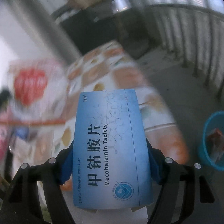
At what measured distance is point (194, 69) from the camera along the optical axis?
68.0cm

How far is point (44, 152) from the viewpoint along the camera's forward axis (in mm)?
203

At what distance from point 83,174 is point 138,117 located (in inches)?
3.31

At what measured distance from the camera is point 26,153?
0.248 m

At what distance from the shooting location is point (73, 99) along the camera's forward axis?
10.36 inches

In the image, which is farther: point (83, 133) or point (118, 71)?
point (118, 71)

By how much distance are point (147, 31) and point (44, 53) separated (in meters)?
1.322

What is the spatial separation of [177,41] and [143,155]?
1.175 meters

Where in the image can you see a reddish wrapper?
(217, 139)

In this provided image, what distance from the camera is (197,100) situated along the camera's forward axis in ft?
1.822

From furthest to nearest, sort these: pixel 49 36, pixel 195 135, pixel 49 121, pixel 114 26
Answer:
pixel 114 26 > pixel 49 36 > pixel 195 135 > pixel 49 121

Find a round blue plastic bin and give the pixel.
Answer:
(222, 119)

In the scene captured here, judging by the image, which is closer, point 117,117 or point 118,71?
point 117,117

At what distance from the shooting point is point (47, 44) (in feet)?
2.099

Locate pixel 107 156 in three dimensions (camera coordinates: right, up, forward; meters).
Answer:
(-0.004, -0.042, 0.092)

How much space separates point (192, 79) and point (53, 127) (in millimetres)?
957

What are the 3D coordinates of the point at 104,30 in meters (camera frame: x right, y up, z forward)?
(-0.076, 0.779, 0.780)

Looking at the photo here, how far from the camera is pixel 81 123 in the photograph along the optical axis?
114 mm

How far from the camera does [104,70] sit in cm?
27.6
